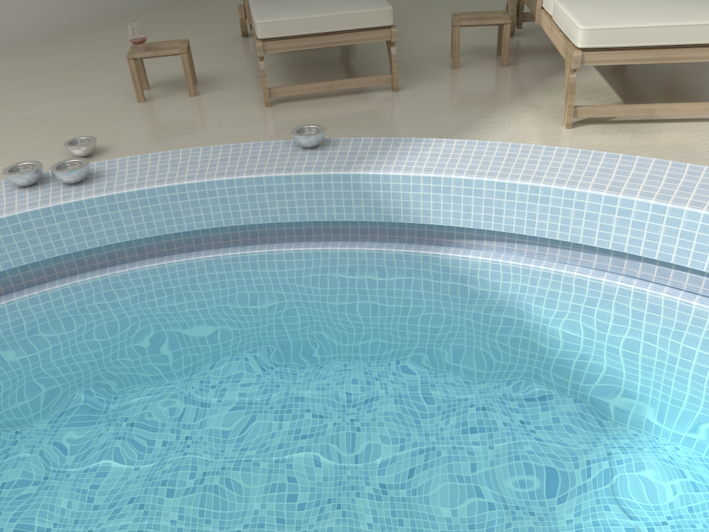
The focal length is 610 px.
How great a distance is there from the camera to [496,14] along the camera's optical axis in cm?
359

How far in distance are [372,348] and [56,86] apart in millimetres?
3015

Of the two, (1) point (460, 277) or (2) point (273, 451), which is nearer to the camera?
(2) point (273, 451)

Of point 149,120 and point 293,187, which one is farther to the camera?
point 149,120

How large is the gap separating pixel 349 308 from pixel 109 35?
160 inches

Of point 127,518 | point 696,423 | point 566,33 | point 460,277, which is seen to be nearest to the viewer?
point 127,518

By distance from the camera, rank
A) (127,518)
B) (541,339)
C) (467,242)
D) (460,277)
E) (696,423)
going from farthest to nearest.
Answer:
(467,242)
(460,277)
(541,339)
(696,423)
(127,518)

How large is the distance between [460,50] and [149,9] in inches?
139

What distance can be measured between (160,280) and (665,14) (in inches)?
90.9

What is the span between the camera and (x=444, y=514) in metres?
1.43

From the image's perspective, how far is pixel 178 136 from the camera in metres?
2.94

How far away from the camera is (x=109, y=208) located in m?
2.27

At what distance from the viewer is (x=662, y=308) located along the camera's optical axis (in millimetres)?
2025

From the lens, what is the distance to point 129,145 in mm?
2869

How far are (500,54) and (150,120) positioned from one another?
2.12 m

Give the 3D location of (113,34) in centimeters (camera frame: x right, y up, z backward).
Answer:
(-197, 189, -504)

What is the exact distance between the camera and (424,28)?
4.55 meters

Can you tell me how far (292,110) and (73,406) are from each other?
1879mm

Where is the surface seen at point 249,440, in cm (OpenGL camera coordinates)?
(-28, -47, -166)

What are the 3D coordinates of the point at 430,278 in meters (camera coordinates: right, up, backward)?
(0.28, -0.05, -2.25)

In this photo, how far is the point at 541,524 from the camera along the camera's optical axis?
1.40 meters

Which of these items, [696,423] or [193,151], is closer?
[696,423]

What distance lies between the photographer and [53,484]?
1577mm
